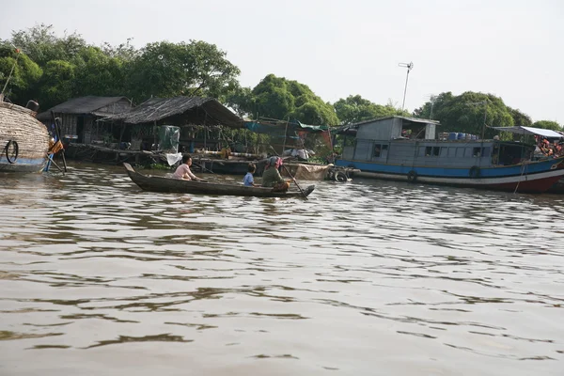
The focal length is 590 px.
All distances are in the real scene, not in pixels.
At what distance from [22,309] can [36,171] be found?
15325 mm

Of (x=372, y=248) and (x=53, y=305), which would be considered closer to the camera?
(x=53, y=305)

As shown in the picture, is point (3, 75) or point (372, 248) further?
point (3, 75)

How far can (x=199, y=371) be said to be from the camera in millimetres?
3605

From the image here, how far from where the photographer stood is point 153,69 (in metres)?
38.8

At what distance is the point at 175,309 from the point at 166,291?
0.58 metres

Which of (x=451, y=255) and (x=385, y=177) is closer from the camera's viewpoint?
(x=451, y=255)

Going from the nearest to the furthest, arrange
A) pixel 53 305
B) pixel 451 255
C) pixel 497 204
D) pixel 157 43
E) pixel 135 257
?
pixel 53 305 < pixel 135 257 < pixel 451 255 < pixel 497 204 < pixel 157 43

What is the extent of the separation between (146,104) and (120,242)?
26.4 m

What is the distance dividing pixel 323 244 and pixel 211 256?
220 cm

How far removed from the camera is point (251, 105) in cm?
5912

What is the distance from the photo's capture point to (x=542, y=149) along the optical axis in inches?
1161

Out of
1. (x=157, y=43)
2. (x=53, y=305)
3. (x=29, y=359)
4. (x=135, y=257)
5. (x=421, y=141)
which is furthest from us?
(x=157, y=43)

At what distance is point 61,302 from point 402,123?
32.1 m

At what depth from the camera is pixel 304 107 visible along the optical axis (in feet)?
173

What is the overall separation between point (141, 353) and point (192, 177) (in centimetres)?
1155

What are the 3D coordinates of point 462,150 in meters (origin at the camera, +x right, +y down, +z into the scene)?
(9.35, -1.93, 30.66)

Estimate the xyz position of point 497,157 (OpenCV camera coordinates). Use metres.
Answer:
(10.70, -1.52, 29.27)

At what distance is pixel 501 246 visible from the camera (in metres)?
10.0

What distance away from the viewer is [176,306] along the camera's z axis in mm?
4906

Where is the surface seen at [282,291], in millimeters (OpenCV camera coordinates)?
(5, 1012, 5746)

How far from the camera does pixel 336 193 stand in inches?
819

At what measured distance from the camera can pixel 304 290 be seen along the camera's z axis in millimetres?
5848
